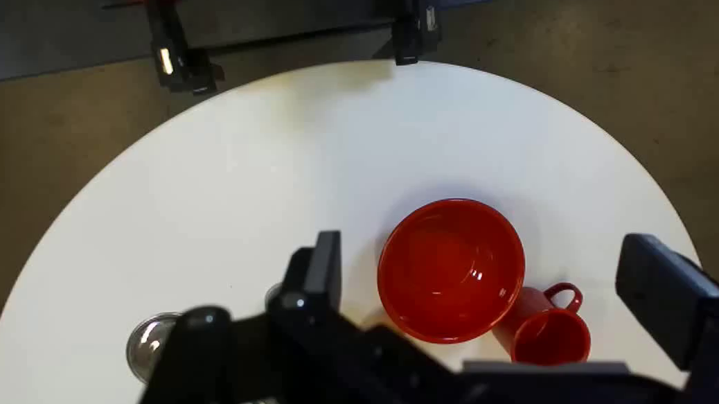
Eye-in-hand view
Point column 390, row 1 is 1.4 inches above the table.
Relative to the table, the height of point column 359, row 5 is 1.2 inches.
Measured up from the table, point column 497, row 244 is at 1.3 inches.
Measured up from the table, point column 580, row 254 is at 0.0 inches.
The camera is 21.7 inches above the table.
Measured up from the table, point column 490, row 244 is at 1.0 inches.
